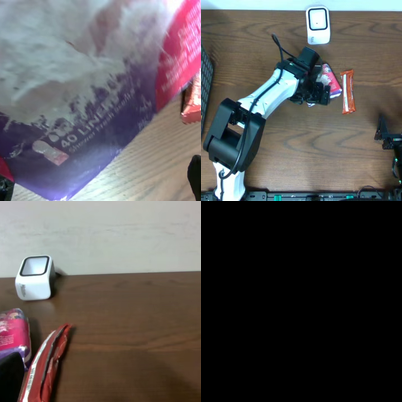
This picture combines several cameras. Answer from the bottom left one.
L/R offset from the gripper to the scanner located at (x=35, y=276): Left by 19.3 cm
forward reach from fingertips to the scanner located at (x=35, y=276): 37.0 cm
